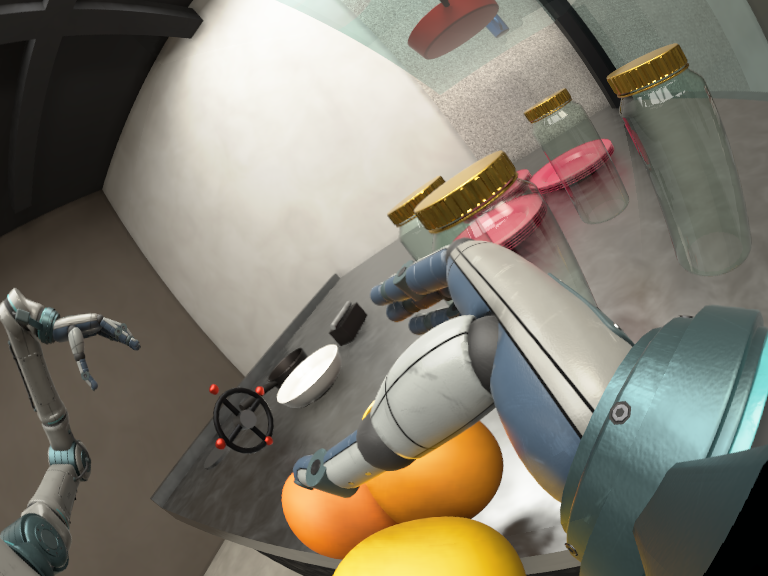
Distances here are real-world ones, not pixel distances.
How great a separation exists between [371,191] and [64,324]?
1.488 meters

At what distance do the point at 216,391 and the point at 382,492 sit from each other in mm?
483

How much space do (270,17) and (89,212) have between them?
2327 mm

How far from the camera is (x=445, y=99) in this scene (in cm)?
130.9

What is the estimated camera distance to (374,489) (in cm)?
16.6

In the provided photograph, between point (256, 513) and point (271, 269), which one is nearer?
point (256, 513)

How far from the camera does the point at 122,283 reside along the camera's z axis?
7.138ft

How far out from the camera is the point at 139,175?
2039 mm

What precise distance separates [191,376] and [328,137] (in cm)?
217.0

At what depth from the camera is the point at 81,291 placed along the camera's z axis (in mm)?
1833

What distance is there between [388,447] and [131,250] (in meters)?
3.230

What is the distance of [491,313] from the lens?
0.088m

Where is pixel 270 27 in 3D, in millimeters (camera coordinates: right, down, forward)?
(-616, -1414, 1323)

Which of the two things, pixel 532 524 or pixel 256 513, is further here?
pixel 256 513

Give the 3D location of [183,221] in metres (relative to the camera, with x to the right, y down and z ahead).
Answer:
(-1.500, -0.498, 2.120)

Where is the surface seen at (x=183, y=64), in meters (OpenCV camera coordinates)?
(-1.306, -1.456, 1.518)

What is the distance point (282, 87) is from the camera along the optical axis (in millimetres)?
1490

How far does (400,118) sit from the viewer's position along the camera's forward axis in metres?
1.440

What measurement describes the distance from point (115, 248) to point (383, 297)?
3.137 m

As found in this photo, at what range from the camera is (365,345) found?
74.6 cm

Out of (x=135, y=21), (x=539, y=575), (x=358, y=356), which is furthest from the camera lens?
(x=135, y=21)

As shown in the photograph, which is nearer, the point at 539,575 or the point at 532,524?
the point at 532,524

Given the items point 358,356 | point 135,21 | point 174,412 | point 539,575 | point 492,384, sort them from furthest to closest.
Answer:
point 174,412
point 135,21
point 358,356
point 539,575
point 492,384
